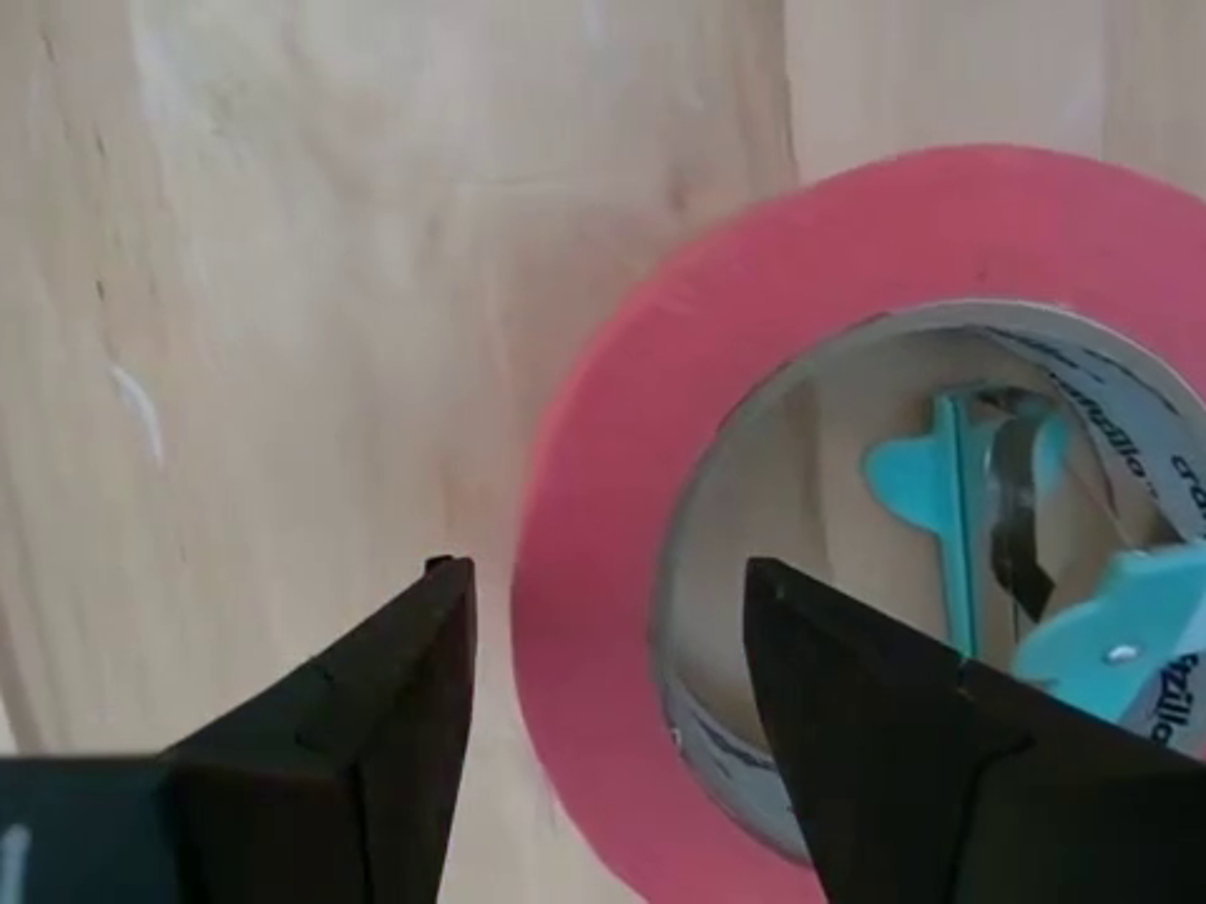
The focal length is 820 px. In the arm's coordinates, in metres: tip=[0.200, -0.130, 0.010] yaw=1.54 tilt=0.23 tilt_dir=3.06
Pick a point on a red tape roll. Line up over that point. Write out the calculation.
Red tape roll: pixel (945, 224)
Going straight down, the gripper lands at: (617, 601)
Offset right in the image ~ 0.037 m
Offset up in the image ~ 0.048 m
Image right, in the arm's axes = (cos(yaw), sin(yaw)) = (cos(1.54), sin(1.54)) = (0.031, 1.000)
Image up, in the arm's axes = (-sin(yaw), cos(yaw)) = (-1.000, 0.031)
Move = offset right * image right + offset up * image up = 0.037 * (0.031, 1.000) + 0.048 * (-1.000, 0.031) = (-0.047, 0.038) m
Goal = tip + move = (0.200, -0.130) + (-0.047, 0.038) = (0.153, -0.092) m
Length of the move = sqrt((-0.047)**2 + 0.038**2) = 0.060 m
Lined up to begin with (within 0.02 m)? 0.060 >= 0.02, so no
